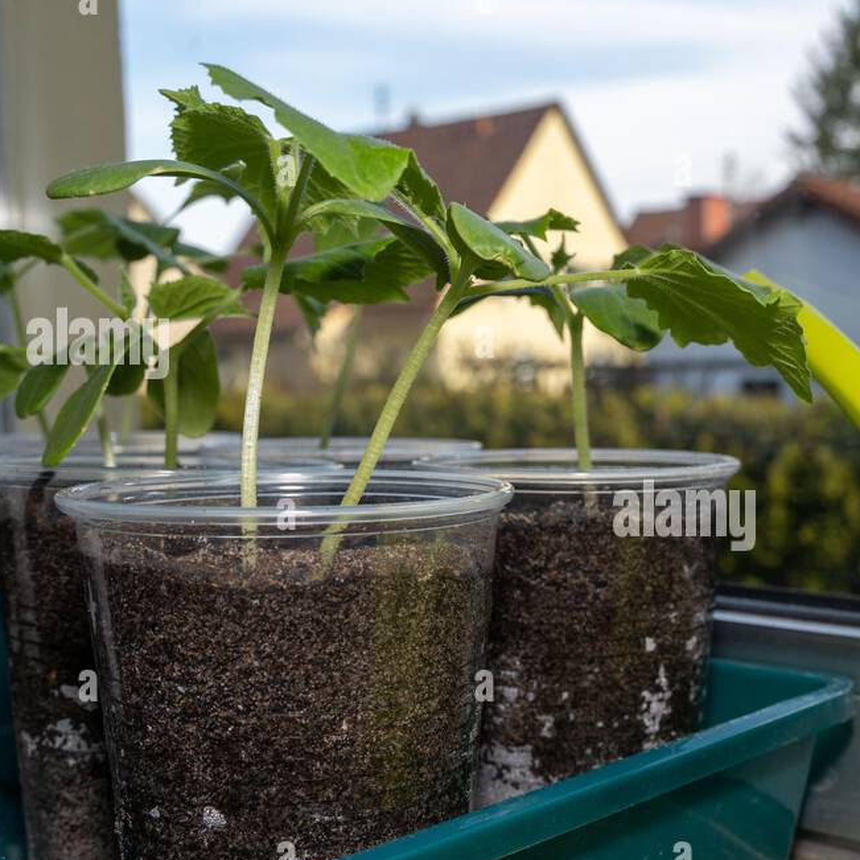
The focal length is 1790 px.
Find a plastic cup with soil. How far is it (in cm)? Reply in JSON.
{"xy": [58, 650], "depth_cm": 43.1}
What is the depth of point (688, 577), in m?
0.43
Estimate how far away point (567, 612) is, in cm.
41.5
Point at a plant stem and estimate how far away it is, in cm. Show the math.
Location: (393, 407)
Endpoints: (317, 572), (472, 262)
Apparent size = sqrt((472 - 317)^2 + (572 - 262)^2) = 347 px
True size ≈ 7.1 cm
Depth = focal length * true size / apparent size = 1790 * 7.1 / 347 = 36.6 cm
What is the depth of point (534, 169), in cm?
57.4
